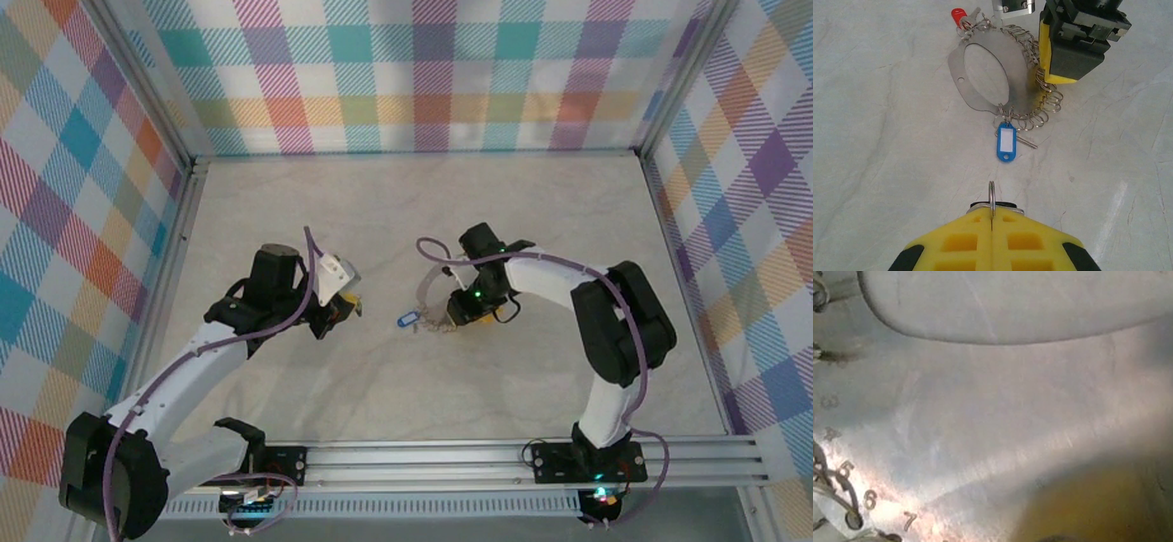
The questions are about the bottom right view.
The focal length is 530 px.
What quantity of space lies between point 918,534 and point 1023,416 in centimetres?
3.4

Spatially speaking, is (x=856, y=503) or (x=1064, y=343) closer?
(x=1064, y=343)

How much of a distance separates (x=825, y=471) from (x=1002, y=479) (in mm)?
39

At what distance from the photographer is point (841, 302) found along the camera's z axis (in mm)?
107

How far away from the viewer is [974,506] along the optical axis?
0.337 ft

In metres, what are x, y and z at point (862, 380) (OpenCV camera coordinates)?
(-0.025, -0.005, 0.108)

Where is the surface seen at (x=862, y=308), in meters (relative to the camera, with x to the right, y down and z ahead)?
(-0.025, -0.019, 0.106)

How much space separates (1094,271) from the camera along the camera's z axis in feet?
0.29

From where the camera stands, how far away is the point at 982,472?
0.10m

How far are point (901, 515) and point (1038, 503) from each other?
3.0cm

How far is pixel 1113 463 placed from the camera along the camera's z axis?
0.09 m

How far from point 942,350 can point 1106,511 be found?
0.139ft

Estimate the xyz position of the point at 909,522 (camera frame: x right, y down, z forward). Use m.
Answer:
(-0.017, 0.024, 0.109)

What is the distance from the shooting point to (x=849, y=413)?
0.363 ft

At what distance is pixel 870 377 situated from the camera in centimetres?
10.8

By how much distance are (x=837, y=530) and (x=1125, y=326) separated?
7.4 centimetres

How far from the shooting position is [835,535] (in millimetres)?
117

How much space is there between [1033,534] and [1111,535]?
0.050 feet

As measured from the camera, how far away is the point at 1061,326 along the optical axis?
0.09m

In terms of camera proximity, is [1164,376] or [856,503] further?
[856,503]
